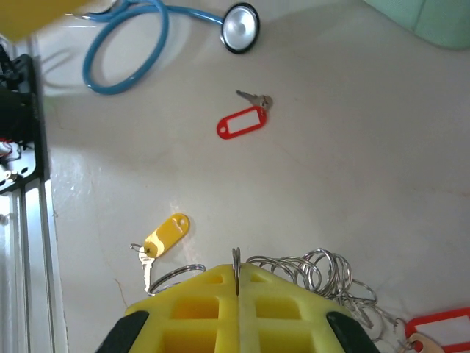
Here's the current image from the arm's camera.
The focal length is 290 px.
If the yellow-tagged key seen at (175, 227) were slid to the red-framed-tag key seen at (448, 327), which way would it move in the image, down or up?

Down

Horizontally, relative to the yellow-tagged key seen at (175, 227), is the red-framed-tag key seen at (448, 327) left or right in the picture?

Right

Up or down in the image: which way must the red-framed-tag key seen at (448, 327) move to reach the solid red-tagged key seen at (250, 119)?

Up

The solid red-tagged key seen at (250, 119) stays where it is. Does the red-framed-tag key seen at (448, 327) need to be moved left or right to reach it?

Left

